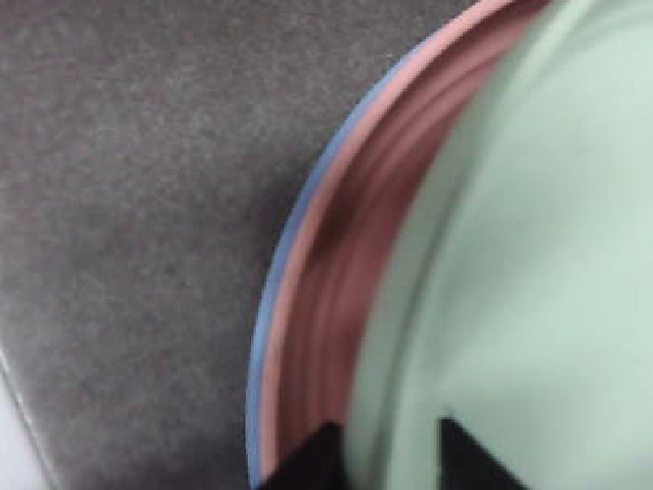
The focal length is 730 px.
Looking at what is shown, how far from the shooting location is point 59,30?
15.2 centimetres

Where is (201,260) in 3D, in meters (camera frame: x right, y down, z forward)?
(-0.027, 0.003, 0.163)

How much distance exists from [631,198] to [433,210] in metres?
0.053

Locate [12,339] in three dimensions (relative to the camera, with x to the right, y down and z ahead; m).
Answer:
(-0.063, 0.019, 0.152)

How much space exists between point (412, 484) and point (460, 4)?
117 millimetres

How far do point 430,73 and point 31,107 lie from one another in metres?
0.079

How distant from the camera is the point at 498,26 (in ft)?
0.468

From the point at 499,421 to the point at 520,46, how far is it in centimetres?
6.6

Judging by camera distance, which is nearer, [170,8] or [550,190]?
[550,190]

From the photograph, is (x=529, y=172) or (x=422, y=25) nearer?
(x=529, y=172)

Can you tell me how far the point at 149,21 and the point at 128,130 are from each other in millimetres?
23

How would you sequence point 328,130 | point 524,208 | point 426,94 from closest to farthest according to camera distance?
point 524,208
point 426,94
point 328,130

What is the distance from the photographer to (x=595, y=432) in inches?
5.86

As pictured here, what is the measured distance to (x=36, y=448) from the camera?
15.6 centimetres

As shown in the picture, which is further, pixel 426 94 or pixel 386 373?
pixel 426 94

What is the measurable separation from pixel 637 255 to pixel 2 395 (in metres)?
0.131

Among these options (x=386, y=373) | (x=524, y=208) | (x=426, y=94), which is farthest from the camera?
(x=426, y=94)

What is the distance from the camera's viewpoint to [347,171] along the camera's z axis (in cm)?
13.7

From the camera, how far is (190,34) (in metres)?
0.160

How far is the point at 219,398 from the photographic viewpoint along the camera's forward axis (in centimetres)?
16.7

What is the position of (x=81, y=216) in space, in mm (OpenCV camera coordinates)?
(-50, -6, 155)

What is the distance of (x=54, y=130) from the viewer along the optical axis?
0.153 m

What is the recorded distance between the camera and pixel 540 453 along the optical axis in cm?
14.1
